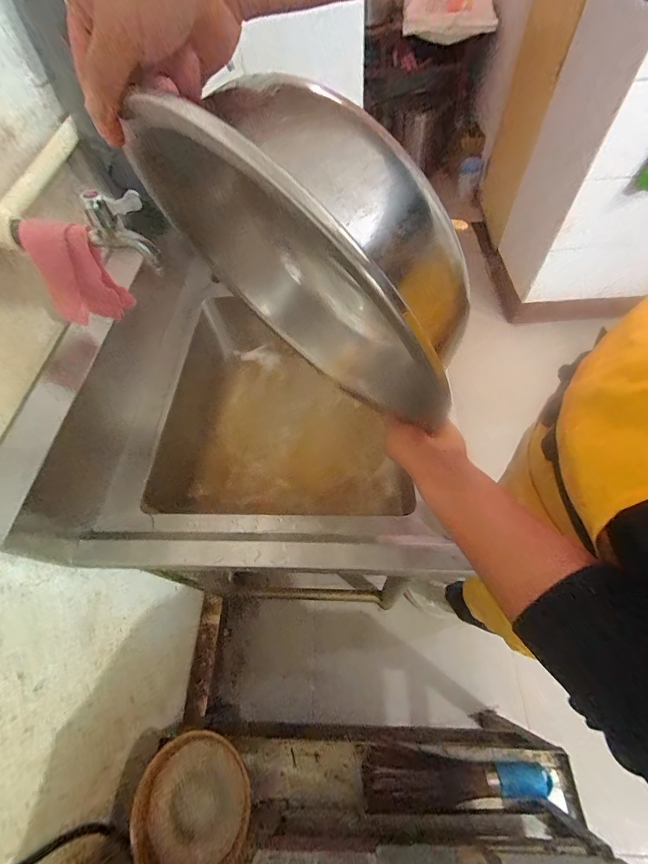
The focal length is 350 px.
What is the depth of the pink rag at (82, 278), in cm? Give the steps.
Endpoints: (38, 219), (106, 318)
True size ≈ 15.3 cm
Size in pixels = √((106 − 38)² + (318 − 219)²) = 120 px
Depth = focal length × true size ÷ size in pixels = 350 × 15.3 ÷ 120 = 44.6 cm
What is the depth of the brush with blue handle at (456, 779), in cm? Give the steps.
Endpoints: (361, 778), (552, 779)
True size ≈ 33.8 cm
Size in pixels = √((552 − 361)² + (779 − 778)²) = 191 px
Depth = focal length × true size ÷ size in pixels = 350 × 33.8 ÷ 191 = 61.9 cm
